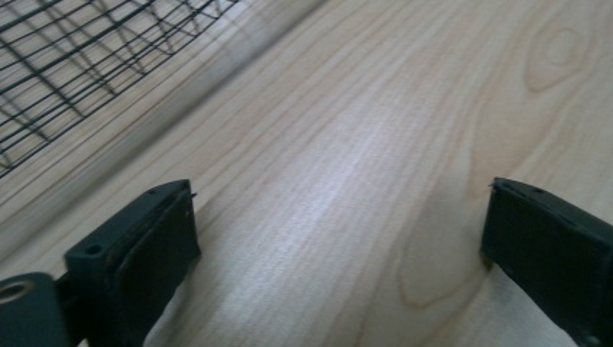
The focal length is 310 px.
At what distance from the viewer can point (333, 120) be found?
118 millimetres

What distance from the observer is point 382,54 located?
133 mm

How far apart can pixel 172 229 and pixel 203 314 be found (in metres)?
0.03

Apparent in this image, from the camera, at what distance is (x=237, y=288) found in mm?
93

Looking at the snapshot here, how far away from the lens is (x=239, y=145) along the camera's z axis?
4.50 inches

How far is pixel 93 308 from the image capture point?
5.5 centimetres

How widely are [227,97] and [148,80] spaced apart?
34 millimetres

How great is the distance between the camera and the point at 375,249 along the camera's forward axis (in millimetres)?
97

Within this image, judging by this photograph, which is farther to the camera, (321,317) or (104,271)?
(321,317)

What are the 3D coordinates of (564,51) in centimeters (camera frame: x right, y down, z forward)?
(11.1, -5.2, 13.3)

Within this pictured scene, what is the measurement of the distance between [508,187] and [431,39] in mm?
86

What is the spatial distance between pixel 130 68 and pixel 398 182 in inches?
4.55

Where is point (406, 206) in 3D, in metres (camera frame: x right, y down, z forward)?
(0.034, 0.011, 0.103)

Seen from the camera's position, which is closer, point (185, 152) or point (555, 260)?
point (555, 260)

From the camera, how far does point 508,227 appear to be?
0.08 meters

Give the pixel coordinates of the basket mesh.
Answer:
(78,65)

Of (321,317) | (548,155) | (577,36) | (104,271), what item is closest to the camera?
(104,271)

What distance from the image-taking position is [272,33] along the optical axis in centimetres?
13.9
